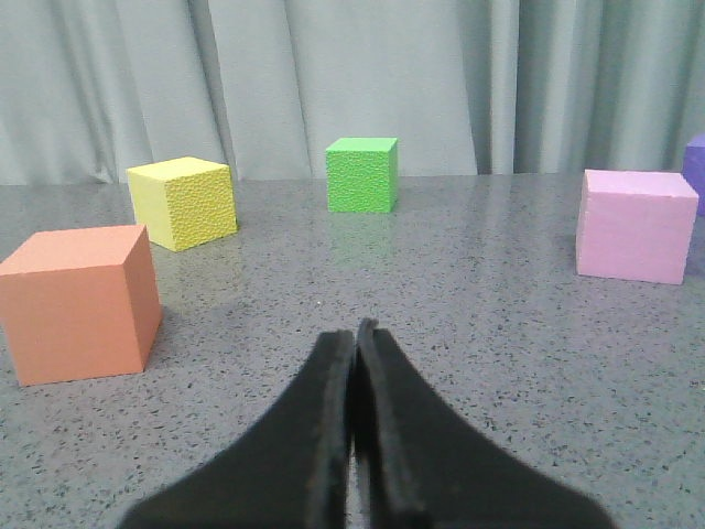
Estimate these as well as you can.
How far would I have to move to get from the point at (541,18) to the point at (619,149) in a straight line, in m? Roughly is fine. 0.18 m or so.
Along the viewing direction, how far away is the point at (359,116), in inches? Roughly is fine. Approximately 25 in.
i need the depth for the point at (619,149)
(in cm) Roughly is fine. 64 cm from the camera.
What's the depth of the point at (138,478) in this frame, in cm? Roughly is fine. About 21 cm.
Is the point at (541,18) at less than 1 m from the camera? yes
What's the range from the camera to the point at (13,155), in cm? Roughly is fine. Its depth is about 65 cm.
